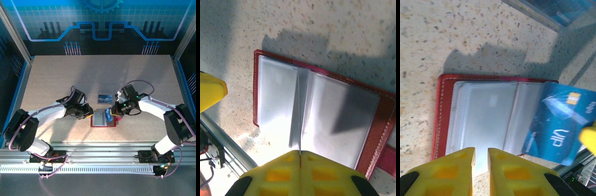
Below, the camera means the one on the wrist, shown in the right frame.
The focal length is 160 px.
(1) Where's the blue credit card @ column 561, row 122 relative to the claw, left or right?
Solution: Right.
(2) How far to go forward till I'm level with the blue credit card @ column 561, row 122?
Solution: About 6.4 centimetres.
